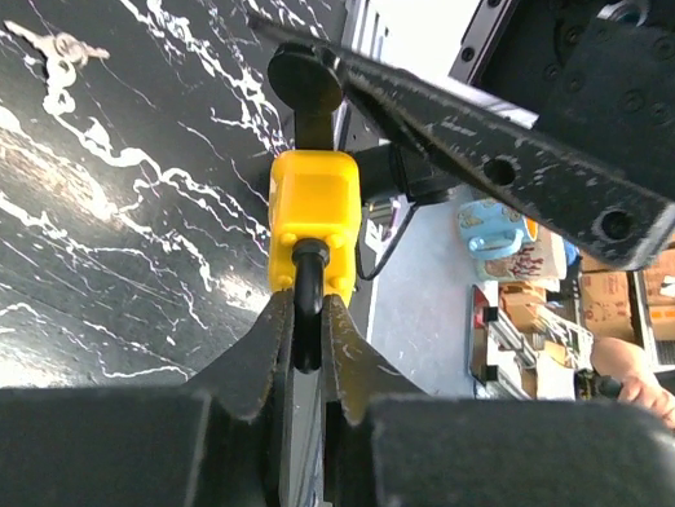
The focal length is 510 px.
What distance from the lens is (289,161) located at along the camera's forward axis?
6.25 inches

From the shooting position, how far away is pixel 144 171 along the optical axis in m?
0.36

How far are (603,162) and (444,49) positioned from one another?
0.74 metres

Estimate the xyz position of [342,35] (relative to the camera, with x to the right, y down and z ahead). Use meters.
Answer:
(0.006, -0.290, 0.661)

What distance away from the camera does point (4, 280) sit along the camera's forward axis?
10.82 inches

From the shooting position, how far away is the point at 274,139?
0.50 meters

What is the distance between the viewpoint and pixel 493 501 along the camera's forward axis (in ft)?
0.11

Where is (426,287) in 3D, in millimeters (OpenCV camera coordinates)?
(129, 50, 747)

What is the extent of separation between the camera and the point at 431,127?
141 mm

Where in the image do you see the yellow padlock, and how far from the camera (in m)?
[313,202], 0.145 m

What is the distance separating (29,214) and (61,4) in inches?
5.91

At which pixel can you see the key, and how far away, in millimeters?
[304, 76], 140 millimeters

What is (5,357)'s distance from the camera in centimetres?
27.0

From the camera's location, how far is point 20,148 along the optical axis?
0.29m

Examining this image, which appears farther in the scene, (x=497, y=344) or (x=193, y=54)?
(x=497, y=344)

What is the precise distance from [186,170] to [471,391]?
0.62 metres

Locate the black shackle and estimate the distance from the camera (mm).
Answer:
[308,280], 132 mm

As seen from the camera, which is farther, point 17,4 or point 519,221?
point 519,221

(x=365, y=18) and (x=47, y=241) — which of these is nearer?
(x=47, y=241)

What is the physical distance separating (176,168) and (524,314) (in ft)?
10.62
